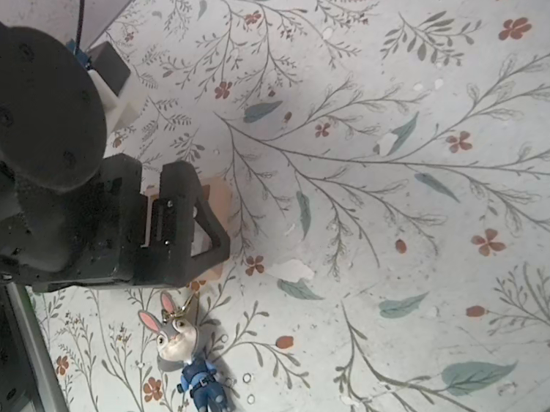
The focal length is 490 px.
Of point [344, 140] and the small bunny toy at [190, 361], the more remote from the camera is point [344, 140].
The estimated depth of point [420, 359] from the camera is 10.7 inches.
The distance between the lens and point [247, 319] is 12.5 inches.
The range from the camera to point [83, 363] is 13.8 inches.
